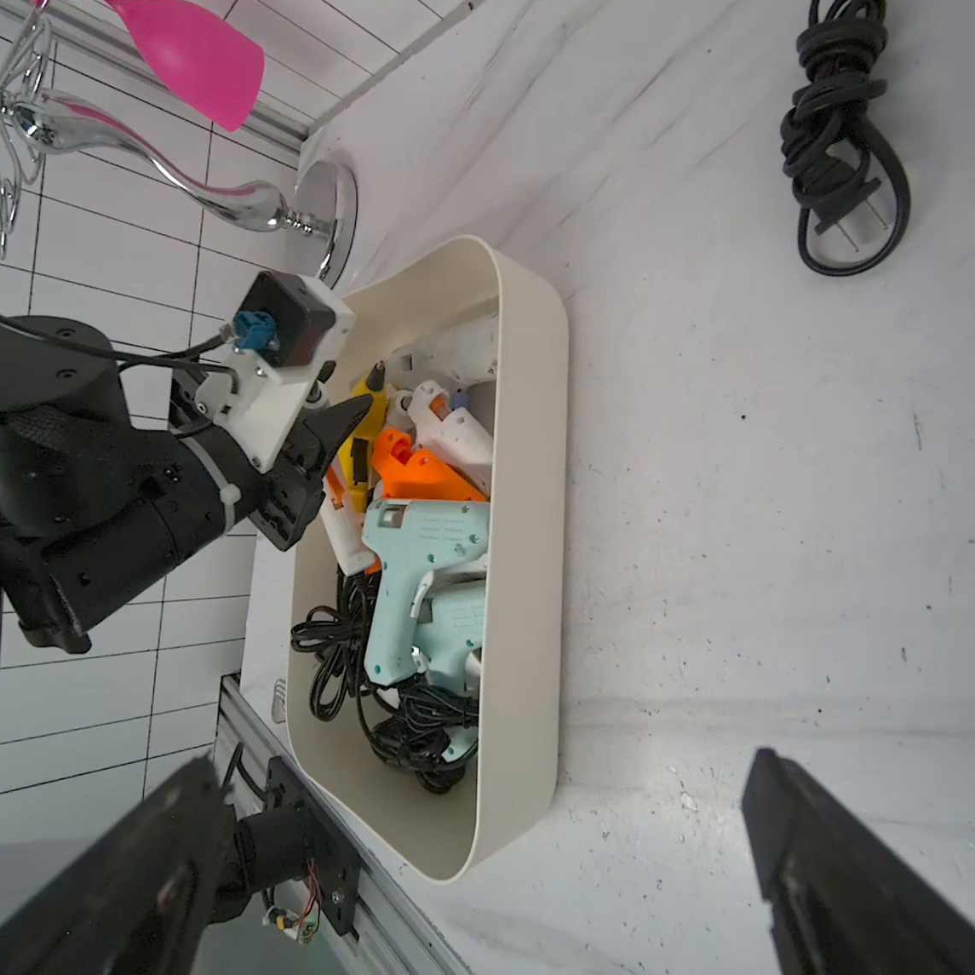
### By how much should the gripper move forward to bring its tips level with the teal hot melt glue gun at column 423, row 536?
About 22.7 cm

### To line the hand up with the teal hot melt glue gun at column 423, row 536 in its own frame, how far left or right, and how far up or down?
4.4 cm left, then 10.2 cm down

